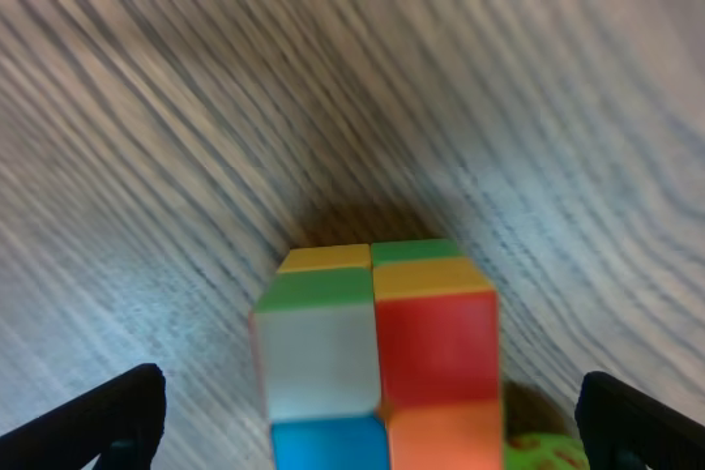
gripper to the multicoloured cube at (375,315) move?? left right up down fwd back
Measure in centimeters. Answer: right by 0.1; up by 2.2; back by 0.3
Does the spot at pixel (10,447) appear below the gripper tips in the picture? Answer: yes
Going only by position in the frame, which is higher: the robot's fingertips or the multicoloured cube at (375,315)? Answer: the multicoloured cube at (375,315)
